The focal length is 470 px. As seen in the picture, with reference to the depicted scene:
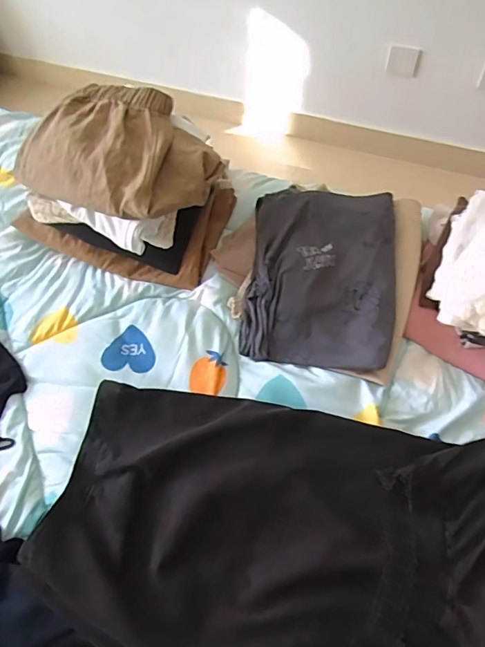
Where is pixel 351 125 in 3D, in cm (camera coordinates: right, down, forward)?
(38.1, -69.3, 163.1)

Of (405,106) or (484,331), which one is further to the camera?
(405,106)

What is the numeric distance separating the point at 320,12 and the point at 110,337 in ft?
3.920

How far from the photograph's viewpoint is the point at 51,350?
2.631 ft

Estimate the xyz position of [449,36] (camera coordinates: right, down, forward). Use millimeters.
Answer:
(539, -747, 1216)

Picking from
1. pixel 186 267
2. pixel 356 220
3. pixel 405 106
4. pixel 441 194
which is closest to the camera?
pixel 356 220

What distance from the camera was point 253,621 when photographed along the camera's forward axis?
1.909 feet

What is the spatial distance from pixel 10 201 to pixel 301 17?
1.059 meters

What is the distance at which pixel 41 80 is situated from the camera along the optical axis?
1.841 m

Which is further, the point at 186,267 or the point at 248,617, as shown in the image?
the point at 186,267

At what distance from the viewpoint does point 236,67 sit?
161.3 centimetres

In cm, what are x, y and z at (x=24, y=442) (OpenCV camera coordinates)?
(-34.2, 18.7, 73.1)

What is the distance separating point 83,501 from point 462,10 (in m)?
1.314

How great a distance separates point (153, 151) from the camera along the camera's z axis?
2.401ft

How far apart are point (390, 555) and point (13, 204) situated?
89.4 centimetres

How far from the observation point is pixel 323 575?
0.597 meters

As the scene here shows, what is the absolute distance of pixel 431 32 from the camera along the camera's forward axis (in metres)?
1.212

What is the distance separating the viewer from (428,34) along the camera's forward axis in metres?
1.224

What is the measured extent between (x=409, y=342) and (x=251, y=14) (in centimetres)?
121.6

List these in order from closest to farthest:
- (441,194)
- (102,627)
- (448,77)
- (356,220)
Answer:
(102,627) < (356,220) < (448,77) < (441,194)

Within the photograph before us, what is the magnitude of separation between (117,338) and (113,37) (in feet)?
4.223

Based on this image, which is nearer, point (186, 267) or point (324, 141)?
point (186, 267)

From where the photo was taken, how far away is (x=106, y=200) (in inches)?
28.83
